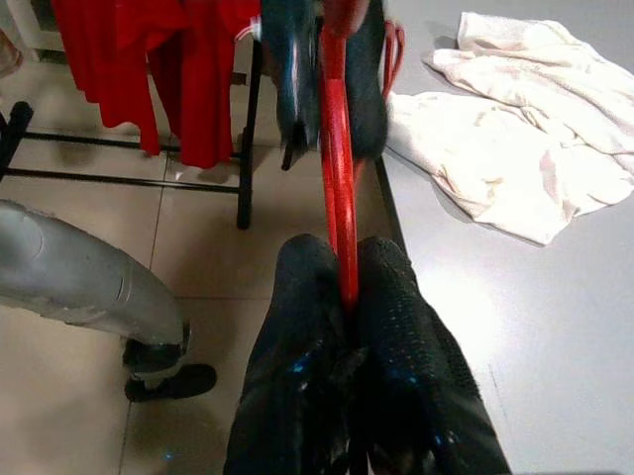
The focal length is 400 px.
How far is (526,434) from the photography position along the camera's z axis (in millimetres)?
259

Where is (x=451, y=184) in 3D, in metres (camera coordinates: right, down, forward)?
(0.120, -0.043, 0.360)

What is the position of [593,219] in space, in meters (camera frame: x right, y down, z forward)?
(0.269, -0.012, 0.389)

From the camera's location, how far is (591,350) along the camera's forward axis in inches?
12.22

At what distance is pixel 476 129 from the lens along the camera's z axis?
15.98 inches

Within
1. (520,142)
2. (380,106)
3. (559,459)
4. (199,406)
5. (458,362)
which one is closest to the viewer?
(458,362)

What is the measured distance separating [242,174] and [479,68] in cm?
77.6

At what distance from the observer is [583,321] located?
0.325 m

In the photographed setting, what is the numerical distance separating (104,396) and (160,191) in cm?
55.4

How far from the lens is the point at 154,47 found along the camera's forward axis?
728 mm

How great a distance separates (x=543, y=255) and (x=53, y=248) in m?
0.455

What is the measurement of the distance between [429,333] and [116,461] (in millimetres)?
944

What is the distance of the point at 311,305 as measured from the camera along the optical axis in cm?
6.6

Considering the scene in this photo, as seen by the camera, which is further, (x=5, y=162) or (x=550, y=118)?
(x=5, y=162)

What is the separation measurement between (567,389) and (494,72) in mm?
352

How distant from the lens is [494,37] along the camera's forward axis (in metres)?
0.481

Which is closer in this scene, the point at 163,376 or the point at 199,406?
the point at 163,376

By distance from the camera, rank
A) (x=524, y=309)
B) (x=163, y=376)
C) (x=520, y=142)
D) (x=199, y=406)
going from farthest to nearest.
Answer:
1. (x=199, y=406)
2. (x=163, y=376)
3. (x=520, y=142)
4. (x=524, y=309)

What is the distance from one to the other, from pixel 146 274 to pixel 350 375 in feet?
1.673

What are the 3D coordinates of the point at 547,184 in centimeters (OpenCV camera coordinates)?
(22.2, -4.6, 38.7)

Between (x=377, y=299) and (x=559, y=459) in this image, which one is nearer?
(x=377, y=299)

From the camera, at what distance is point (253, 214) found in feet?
3.797

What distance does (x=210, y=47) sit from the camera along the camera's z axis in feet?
2.515
